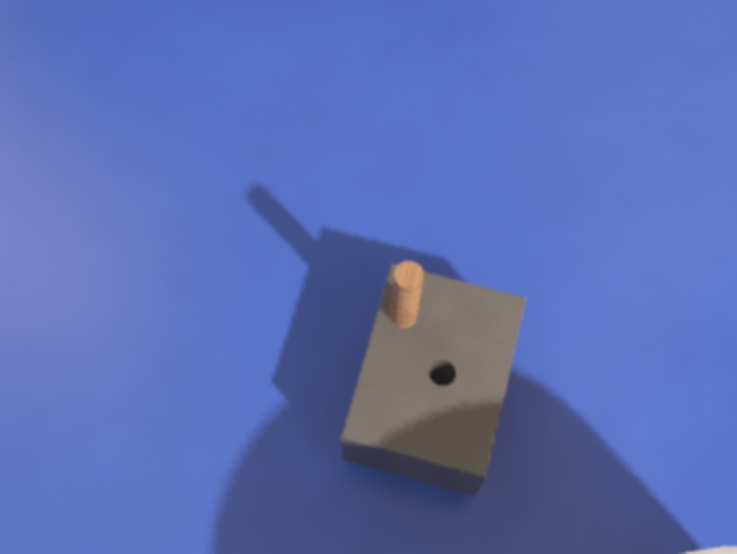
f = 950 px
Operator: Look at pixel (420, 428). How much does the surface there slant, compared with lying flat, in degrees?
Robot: About 0 deg.
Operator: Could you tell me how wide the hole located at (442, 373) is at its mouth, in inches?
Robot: About 0.5 in.
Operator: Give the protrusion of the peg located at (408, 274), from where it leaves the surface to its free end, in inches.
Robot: About 1.7 in.
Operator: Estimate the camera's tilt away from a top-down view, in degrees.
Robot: About 23 deg.
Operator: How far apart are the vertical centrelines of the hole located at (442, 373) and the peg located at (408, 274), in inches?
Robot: About 1.2 in.
